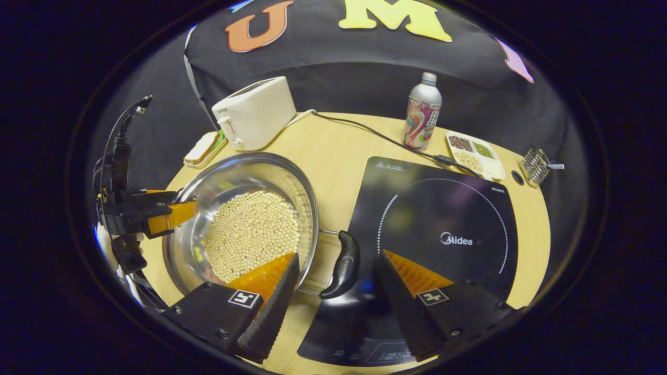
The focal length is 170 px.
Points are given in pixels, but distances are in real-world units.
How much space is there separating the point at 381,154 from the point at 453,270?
27.6cm

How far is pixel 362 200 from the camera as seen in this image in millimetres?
213

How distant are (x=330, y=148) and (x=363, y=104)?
0.942ft

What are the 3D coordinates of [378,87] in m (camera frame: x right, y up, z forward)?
(0.138, 0.376, 0.423)

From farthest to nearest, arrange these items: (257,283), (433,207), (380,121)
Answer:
1. (380,121)
2. (433,207)
3. (257,283)

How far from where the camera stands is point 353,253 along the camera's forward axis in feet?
0.50

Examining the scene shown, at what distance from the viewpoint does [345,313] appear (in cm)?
12.8

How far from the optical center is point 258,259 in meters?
0.20

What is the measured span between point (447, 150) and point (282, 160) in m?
0.36

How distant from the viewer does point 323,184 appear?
293 millimetres

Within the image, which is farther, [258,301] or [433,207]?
[433,207]

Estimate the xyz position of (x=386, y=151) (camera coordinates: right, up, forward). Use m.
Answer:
(0.111, 0.098, 0.338)

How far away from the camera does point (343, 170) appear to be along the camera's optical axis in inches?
12.29

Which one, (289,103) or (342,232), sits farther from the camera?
(289,103)

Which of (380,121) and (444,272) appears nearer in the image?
(444,272)

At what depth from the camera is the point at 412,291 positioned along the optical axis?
0.07 metres

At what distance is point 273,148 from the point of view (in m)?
0.38

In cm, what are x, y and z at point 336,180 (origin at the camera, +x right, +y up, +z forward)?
(0.2, 2.1, 29.6)

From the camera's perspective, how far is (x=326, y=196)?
0.28 meters

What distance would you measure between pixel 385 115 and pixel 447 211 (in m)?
0.46

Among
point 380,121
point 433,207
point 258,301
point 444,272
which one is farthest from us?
point 380,121

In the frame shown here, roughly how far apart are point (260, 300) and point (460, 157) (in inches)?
16.54

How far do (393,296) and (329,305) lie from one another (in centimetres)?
9.0
